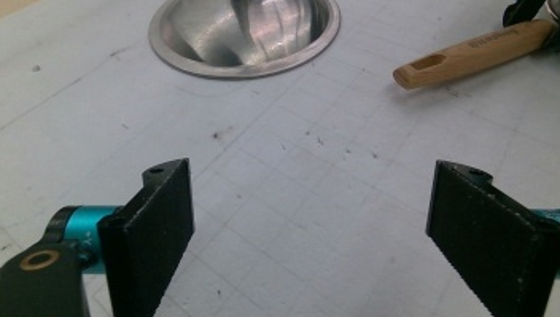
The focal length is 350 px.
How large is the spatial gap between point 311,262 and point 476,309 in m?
0.068

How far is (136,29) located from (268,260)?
218mm

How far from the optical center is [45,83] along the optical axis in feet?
0.769

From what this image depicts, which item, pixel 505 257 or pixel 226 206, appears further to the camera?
pixel 226 206

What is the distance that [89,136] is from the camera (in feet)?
0.663

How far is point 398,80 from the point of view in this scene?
0.207m

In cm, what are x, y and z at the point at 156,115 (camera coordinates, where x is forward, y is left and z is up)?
(21.1, 7.6, 2.6)

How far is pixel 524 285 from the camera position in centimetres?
6.7

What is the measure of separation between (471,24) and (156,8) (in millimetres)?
251

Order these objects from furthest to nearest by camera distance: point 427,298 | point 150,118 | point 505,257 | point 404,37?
1. point 404,37
2. point 150,118
3. point 427,298
4. point 505,257

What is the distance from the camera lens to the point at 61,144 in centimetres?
19.9

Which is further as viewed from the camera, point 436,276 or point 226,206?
point 226,206

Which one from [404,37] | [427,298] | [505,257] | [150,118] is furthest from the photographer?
[404,37]

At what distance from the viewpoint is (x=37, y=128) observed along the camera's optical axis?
0.208 meters

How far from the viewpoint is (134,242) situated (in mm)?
69

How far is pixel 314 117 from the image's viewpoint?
8.08 inches

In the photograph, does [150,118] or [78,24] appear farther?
[78,24]

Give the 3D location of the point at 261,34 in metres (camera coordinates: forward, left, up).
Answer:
(0.249, 0.013, 0.090)

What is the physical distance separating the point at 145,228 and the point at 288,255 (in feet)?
0.294

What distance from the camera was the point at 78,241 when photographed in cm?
7.3

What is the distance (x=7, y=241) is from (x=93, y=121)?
3.16 inches

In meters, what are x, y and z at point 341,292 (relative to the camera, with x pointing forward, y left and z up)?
(0.142, -0.025, -0.056)

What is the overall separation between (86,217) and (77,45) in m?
0.239
